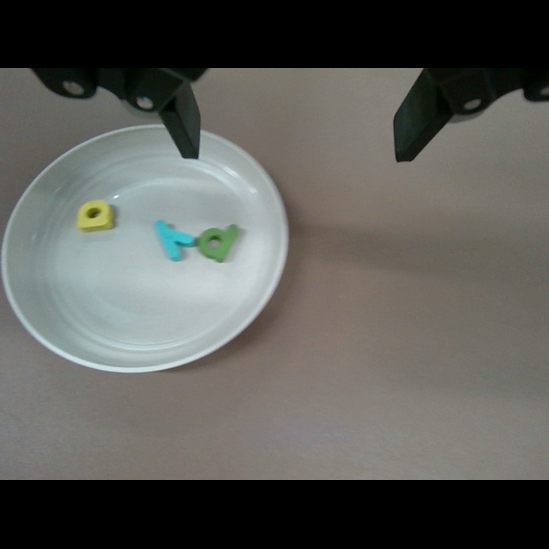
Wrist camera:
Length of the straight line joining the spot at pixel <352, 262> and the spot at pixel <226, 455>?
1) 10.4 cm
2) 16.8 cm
2) 16.8 cm
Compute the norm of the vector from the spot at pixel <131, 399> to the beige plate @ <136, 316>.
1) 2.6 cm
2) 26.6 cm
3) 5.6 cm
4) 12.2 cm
3) 5.6 cm
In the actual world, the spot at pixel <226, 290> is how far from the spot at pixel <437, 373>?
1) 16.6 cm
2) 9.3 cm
1) 16.6 cm
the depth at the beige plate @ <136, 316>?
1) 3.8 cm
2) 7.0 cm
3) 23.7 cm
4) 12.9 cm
3) 23.7 cm
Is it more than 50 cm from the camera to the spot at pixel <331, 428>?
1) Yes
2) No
2) No
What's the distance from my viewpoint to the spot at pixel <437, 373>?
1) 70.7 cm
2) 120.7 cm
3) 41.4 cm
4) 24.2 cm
4) 24.2 cm
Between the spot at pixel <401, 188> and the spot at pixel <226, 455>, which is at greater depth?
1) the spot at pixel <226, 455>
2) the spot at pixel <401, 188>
2) the spot at pixel <401, 188>
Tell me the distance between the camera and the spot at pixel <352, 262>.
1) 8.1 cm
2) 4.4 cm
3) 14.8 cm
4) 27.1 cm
4) 27.1 cm
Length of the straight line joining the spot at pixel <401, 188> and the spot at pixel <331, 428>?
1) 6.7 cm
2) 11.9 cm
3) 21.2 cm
3) 21.2 cm
